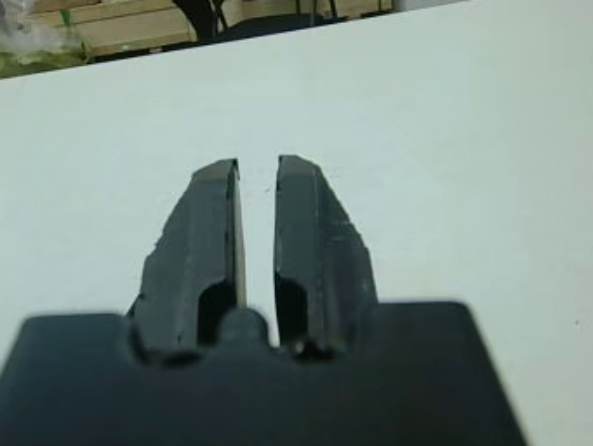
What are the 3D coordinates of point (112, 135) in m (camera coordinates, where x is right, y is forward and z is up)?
(-0.145, 0.395, 0.069)

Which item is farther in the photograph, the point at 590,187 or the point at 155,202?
the point at 155,202

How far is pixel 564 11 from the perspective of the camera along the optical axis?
53.4 cm

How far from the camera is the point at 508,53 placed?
442 millimetres

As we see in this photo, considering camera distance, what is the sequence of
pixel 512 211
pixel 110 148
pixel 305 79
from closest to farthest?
pixel 512 211, pixel 110 148, pixel 305 79

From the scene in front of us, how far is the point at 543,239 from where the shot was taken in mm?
231

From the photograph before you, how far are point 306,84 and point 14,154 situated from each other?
0.244m

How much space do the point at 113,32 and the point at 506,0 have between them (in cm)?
200.6

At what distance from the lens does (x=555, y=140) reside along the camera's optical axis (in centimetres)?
30.4

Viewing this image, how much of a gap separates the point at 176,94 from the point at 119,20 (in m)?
2.000

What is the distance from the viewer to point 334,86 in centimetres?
42.9

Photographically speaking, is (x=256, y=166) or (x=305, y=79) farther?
(x=305, y=79)

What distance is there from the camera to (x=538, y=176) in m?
0.273

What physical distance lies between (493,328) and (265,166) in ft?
0.557

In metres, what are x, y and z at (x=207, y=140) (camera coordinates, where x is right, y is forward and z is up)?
(-0.063, 0.361, 0.059)

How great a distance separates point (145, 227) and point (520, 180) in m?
0.198

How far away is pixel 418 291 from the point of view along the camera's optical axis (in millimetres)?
210

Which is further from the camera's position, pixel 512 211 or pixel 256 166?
pixel 256 166

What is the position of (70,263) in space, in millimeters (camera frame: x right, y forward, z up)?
(-112, 250, -20)

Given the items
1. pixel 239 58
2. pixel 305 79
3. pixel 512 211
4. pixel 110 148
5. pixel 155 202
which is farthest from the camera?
pixel 239 58

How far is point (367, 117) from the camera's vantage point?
1.192ft

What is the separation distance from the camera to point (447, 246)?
0.234 metres

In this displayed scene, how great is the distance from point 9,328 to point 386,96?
0.974 ft
